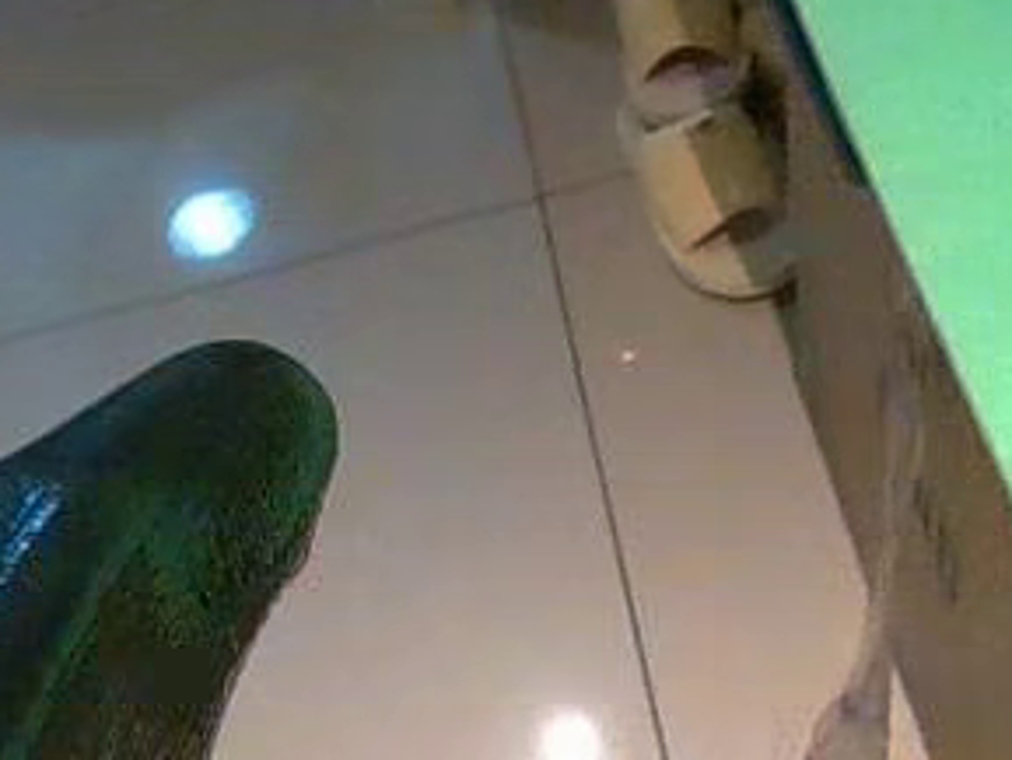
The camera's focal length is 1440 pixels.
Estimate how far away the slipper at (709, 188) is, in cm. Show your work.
Physical span ~ 13.5 cm
Endpoints: (684, 121), (751, 298)
Apparent span = sqrt((751 - 684)**2 + (298 - 121)**2) = 189 px
Depth = focal length * physical span / apparent span = 1440 * 13.5 / 189 = 102.9 cm
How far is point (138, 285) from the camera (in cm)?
109.3
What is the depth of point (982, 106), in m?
0.336
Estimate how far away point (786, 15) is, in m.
0.380
